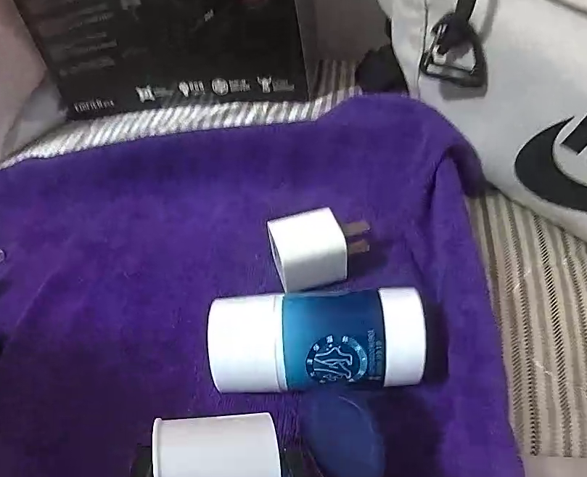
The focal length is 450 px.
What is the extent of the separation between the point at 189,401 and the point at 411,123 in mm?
174

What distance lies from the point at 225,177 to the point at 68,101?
20.6 centimetres

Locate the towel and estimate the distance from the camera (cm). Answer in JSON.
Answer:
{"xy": [125, 217], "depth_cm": 25.2}

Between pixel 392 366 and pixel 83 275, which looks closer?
pixel 392 366

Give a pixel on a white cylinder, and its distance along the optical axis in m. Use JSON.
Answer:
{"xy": [217, 471], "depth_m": 0.094}

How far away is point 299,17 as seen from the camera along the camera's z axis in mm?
283

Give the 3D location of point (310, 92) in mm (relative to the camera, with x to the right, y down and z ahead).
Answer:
(16, -112, 330)

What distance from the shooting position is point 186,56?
1.023 feet

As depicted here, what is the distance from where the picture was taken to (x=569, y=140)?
0.181 meters

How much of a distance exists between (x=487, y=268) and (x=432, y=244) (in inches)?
1.46

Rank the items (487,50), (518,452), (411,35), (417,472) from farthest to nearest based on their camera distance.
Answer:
(411,35), (487,50), (417,472), (518,452)

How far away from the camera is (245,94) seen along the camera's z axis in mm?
331

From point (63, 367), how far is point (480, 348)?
0.181m

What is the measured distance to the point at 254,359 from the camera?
147 millimetres

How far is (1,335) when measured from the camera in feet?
0.659

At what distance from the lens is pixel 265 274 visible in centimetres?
21.0

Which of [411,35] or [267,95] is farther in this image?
[267,95]

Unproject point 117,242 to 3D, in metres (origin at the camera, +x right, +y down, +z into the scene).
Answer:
(-0.098, -0.001, 0.238)

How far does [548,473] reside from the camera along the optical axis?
0.135 metres

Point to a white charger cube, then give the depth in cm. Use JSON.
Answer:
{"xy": [310, 250], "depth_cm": 18.5}
